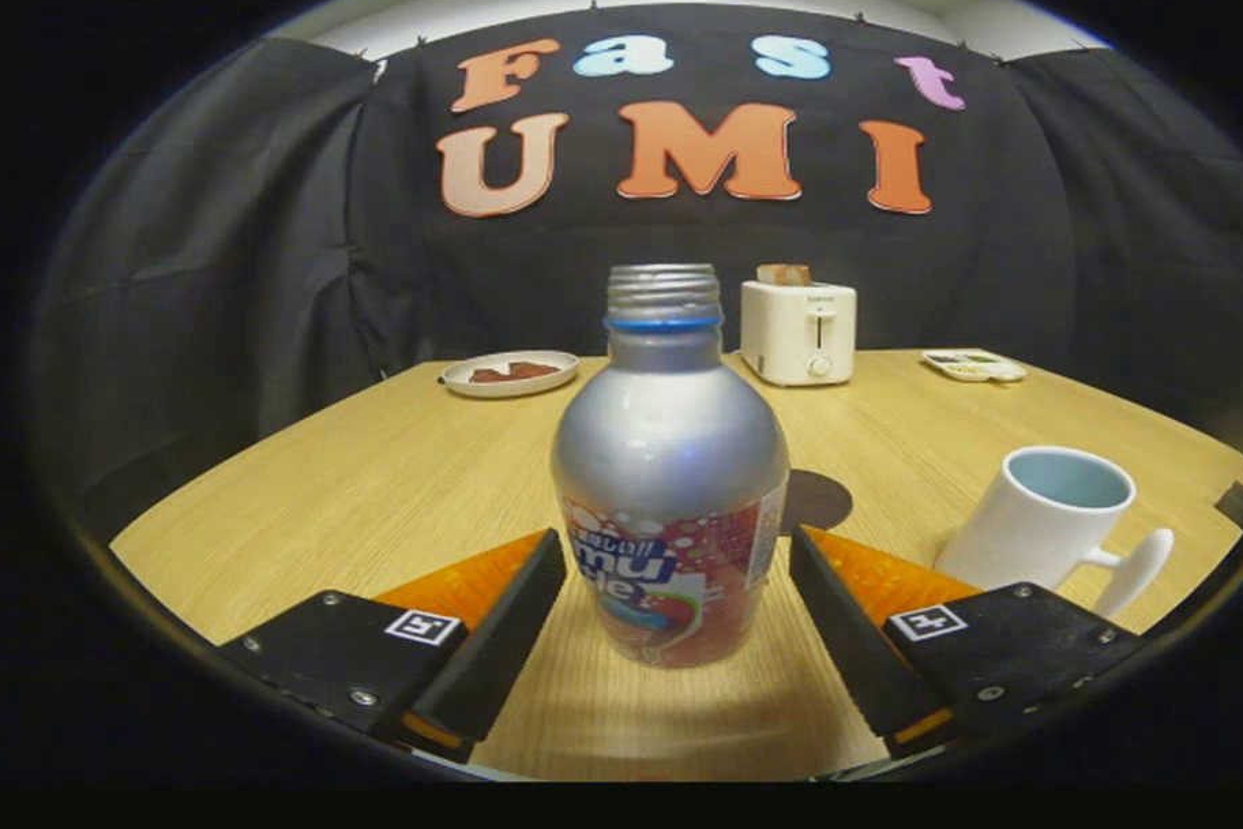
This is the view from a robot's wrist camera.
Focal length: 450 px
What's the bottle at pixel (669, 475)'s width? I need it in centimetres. 6.5cm
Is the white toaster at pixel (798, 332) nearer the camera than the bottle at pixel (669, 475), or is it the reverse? the bottle
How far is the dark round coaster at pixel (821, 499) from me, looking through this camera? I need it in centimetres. 26.7cm
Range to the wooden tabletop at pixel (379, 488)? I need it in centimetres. 29.0cm
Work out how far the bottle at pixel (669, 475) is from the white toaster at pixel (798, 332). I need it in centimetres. 44.8cm
